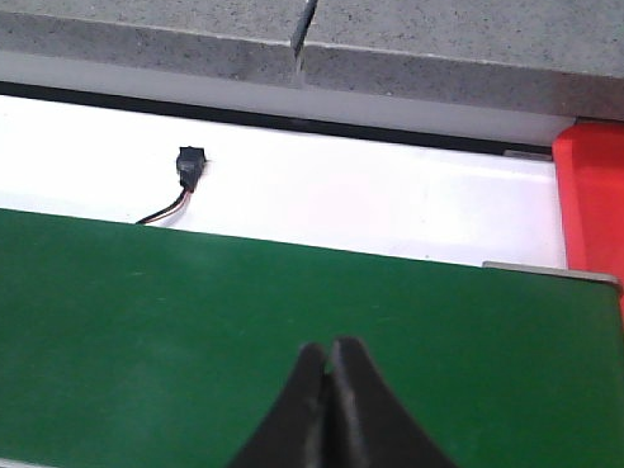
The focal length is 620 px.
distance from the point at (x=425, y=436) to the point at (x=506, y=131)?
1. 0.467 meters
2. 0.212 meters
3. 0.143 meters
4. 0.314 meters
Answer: 1. 0.467 meters
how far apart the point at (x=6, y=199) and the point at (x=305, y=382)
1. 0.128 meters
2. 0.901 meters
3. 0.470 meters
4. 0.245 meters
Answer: 3. 0.470 meters
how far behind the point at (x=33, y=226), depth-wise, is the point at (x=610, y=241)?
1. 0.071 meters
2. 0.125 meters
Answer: 1. 0.071 meters
